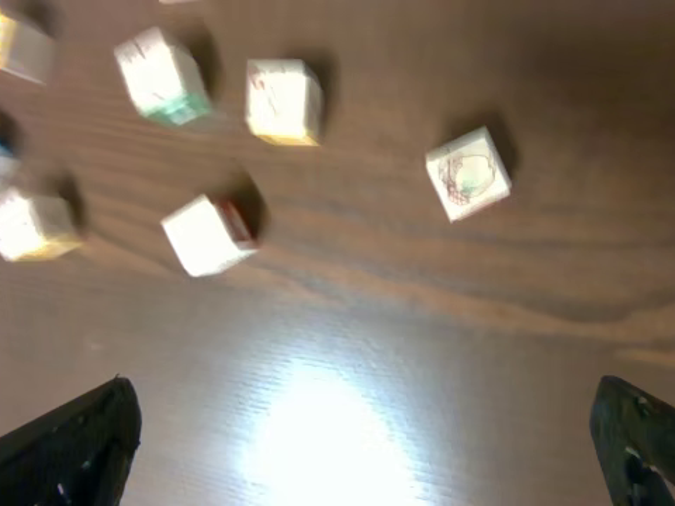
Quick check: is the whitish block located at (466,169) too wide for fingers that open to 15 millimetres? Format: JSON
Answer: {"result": true}
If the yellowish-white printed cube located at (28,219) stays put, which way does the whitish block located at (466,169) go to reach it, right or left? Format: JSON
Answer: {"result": "left"}
